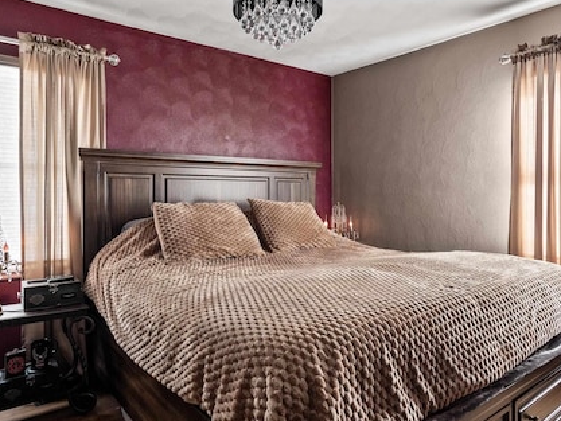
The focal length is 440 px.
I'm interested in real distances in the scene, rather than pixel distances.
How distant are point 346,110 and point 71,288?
305cm

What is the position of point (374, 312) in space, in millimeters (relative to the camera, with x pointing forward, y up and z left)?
(1392, -322, -296)

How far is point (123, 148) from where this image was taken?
314cm

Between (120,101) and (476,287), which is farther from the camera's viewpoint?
(120,101)

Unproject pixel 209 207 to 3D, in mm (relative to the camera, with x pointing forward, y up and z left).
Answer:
(2856, 18, 470)

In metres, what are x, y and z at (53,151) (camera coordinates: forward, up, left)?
(2.71, 0.37, 1.43)

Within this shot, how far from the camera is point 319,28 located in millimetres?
3300

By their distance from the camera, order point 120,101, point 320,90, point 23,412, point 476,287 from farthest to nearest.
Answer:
point 320,90 → point 120,101 → point 23,412 → point 476,287

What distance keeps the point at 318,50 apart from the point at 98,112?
190cm

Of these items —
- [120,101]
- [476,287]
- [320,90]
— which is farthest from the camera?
[320,90]

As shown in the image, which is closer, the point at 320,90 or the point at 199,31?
the point at 199,31

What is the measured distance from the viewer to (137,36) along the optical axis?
321 cm

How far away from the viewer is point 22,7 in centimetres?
271

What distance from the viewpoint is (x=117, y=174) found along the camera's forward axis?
286 centimetres

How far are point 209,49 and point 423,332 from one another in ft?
9.74

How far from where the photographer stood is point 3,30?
265 centimetres

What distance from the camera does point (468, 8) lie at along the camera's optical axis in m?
2.97

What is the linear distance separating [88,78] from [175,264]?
1.46m

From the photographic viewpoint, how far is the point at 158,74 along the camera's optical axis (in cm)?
332

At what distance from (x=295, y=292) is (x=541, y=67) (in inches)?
95.5

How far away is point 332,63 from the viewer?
4.13 metres

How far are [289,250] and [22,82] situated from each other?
1.97 meters

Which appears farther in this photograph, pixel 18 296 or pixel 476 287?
pixel 18 296
